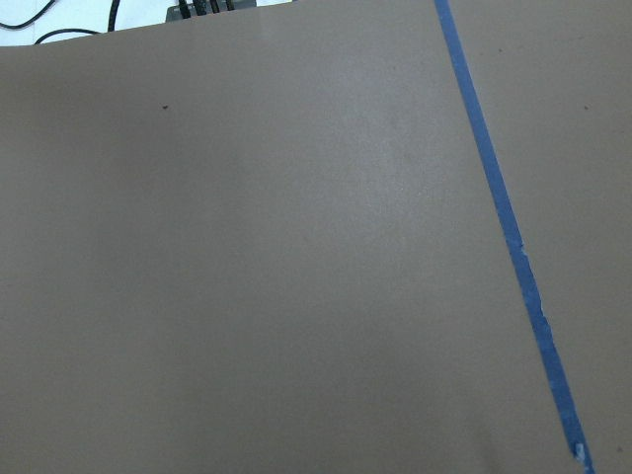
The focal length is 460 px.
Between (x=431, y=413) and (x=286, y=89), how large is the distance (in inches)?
9.35

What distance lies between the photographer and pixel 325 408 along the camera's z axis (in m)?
0.259

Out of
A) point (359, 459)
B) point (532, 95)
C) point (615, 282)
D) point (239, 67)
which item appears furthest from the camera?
point (239, 67)

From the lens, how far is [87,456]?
255 mm

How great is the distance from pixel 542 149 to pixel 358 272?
0.496ft

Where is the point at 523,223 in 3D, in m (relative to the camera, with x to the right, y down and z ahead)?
(0.132, -0.008, 0.291)

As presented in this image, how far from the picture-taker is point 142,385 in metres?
0.268

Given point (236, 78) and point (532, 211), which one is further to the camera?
point (236, 78)

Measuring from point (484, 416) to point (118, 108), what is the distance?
320mm

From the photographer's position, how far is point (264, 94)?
33.4 centimetres

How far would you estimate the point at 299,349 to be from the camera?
271 millimetres

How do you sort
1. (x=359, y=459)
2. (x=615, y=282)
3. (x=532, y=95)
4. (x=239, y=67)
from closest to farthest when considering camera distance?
(x=359, y=459)
(x=615, y=282)
(x=532, y=95)
(x=239, y=67)

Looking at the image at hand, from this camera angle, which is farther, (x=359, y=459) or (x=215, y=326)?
(x=215, y=326)

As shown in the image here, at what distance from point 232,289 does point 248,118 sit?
4.92 inches

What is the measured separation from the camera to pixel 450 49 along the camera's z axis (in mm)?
339

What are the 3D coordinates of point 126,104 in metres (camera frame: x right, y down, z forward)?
(-0.141, -0.097, 0.337)

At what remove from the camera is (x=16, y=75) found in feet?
1.146

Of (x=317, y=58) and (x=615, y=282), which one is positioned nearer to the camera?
(x=615, y=282)

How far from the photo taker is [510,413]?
0.833ft

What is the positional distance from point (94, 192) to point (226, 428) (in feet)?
0.594

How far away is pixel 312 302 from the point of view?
0.281m

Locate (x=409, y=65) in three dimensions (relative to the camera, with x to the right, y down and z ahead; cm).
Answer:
(6.8, -12.5, 33.6)

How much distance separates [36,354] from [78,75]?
0.680 ft
